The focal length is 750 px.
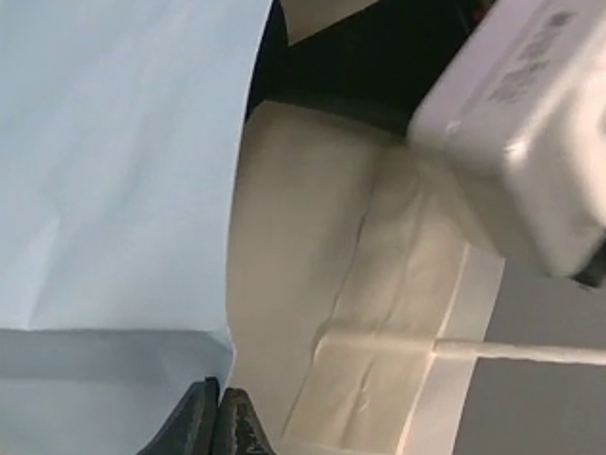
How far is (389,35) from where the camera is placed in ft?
0.875

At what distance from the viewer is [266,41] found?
28.6 centimetres

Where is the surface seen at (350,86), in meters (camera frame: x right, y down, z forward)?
(0.016, -0.047, 0.263)

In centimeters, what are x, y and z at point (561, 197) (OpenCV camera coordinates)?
(4.5, -0.5, 13.6)

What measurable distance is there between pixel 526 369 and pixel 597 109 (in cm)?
41.3

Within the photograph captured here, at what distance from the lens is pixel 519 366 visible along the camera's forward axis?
51.0cm

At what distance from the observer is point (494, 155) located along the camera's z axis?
0.128 meters

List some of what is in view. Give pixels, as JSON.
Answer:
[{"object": "paper bag", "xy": [27, 178]}]

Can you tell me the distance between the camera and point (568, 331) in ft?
1.773

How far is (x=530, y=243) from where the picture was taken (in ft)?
0.470

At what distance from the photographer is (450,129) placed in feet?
0.444

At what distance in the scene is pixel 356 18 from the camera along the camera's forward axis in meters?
0.280
